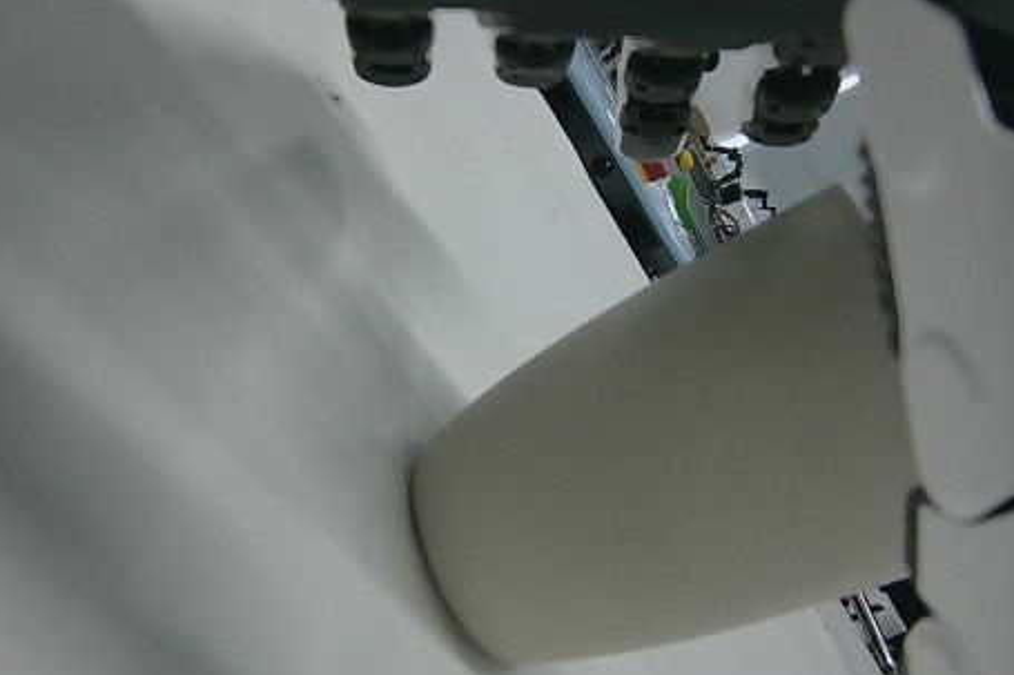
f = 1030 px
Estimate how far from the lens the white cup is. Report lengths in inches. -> It's 7.0 in away.
